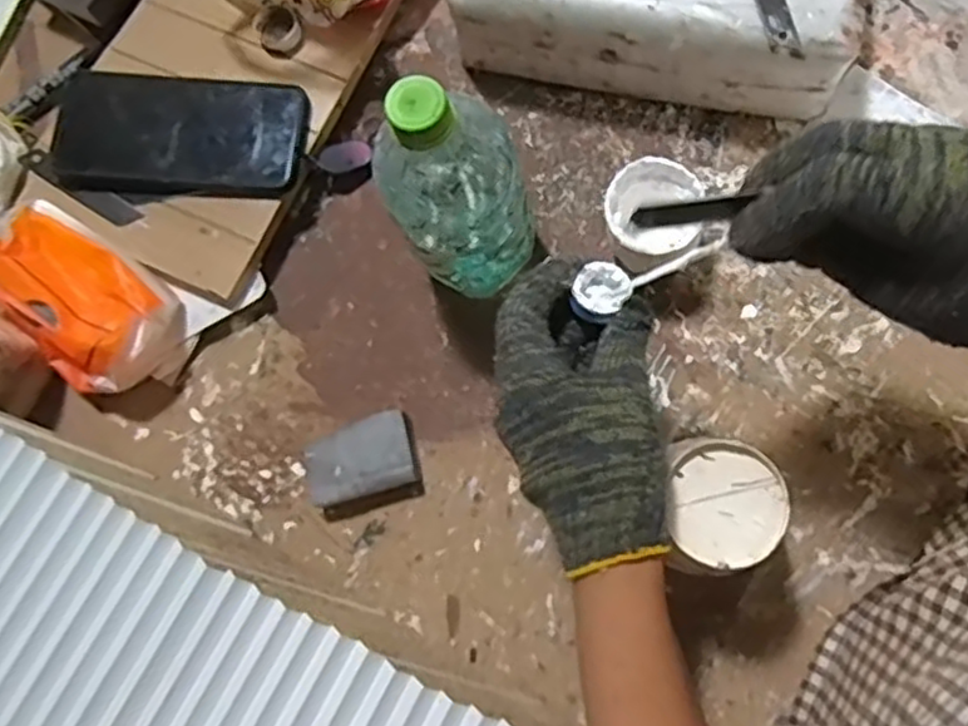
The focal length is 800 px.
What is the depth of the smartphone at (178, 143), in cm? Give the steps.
Opposite edges: (52, 130), (306, 148)
Actual size parallel to the image plane ~ 17.8 cm
Size in the image = sqrt((306 - 52)**2 + (148 - 130)**2) = 255 px
Depth = focal length * actual size / size in the image = 800 * 17.8 / 255 = 55.8 cm
